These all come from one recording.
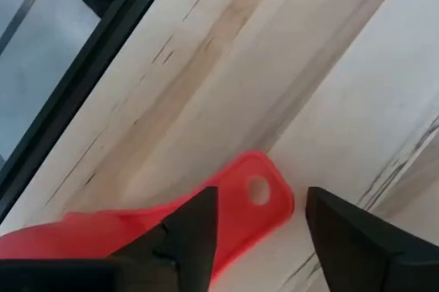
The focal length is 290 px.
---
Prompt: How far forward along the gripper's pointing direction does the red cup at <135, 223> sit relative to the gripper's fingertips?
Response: 1.0 centimeters

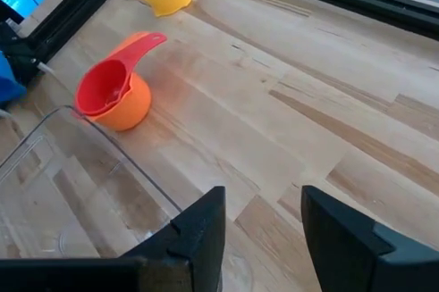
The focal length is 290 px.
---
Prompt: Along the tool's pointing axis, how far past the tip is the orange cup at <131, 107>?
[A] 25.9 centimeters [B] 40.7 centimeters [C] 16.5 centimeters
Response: [A] 25.9 centimeters

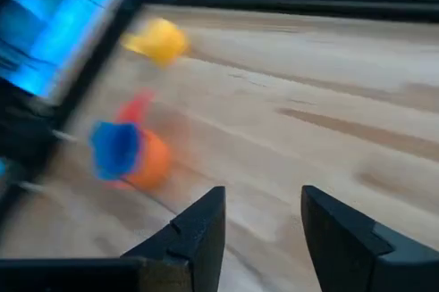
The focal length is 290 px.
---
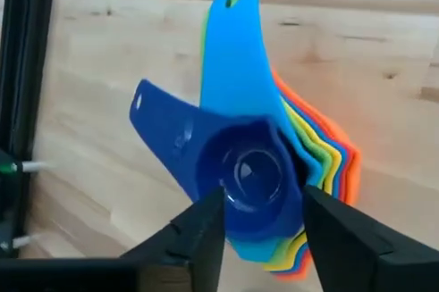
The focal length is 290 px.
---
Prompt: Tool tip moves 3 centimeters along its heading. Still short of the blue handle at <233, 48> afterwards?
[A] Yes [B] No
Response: [A] Yes

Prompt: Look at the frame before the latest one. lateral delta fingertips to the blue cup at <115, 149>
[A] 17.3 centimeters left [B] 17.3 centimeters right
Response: [A] 17.3 centimeters left

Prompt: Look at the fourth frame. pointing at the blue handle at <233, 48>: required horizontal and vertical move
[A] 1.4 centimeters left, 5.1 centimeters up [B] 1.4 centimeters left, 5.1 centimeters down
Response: [A] 1.4 centimeters left, 5.1 centimeters up

